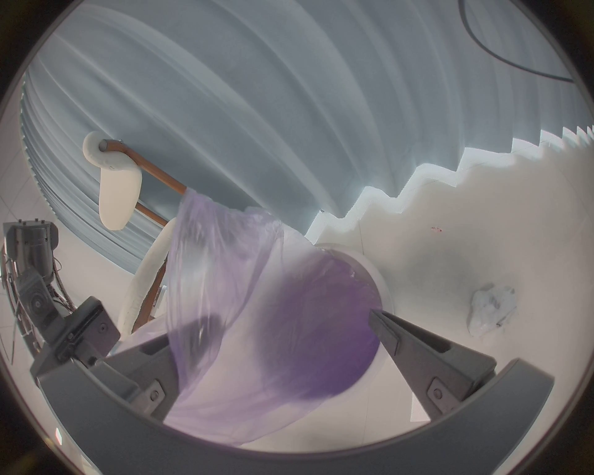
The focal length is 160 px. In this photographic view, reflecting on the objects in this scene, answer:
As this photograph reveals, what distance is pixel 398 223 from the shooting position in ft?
1.330

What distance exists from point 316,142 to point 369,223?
0.281 meters

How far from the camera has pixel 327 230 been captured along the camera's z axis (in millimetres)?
552

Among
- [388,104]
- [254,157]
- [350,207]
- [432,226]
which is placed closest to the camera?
[388,104]

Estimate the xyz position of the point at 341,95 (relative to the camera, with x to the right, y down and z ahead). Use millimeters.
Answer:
(98, -307, 264)

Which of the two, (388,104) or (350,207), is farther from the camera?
(350,207)

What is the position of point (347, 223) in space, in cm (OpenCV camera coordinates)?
(17.3, -4.9, 51.5)

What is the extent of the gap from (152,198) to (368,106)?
2.559ft

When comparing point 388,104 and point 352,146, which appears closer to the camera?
point 388,104

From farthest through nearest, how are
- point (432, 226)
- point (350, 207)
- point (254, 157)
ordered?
point (350, 207)
point (254, 157)
point (432, 226)

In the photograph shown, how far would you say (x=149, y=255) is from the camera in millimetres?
278

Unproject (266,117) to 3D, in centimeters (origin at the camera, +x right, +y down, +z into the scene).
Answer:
(-6.9, -28.8, 32.1)

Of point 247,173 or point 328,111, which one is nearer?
point 328,111

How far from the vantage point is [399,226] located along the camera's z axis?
0.398 meters

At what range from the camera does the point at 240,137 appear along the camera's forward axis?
0.383m

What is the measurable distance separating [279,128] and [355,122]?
0.598ft

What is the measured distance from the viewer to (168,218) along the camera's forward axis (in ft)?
1.883

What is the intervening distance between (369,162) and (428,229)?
240 mm

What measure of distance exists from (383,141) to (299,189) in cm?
28.8

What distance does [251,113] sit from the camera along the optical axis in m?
0.308

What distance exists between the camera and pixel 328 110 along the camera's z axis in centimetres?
31.8

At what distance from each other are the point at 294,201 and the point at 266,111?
0.299 metres

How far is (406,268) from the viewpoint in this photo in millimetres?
336
